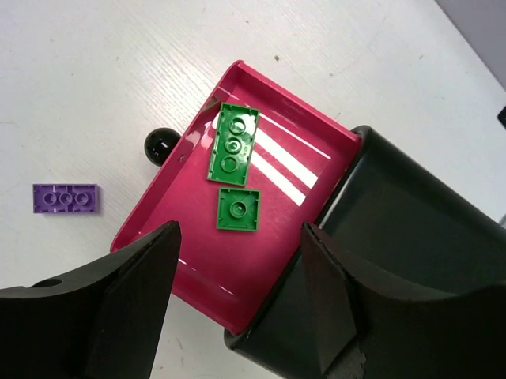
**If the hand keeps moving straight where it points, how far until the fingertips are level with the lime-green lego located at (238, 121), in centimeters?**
11.5 cm

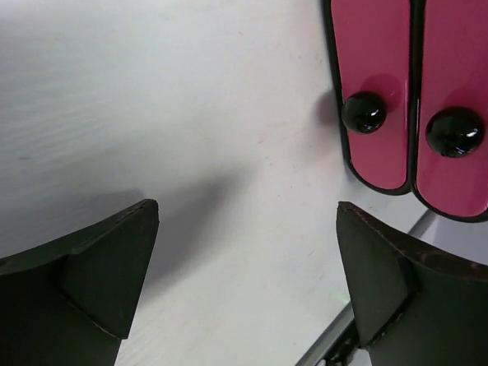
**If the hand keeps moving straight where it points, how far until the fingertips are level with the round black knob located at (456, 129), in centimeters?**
5.7 cm

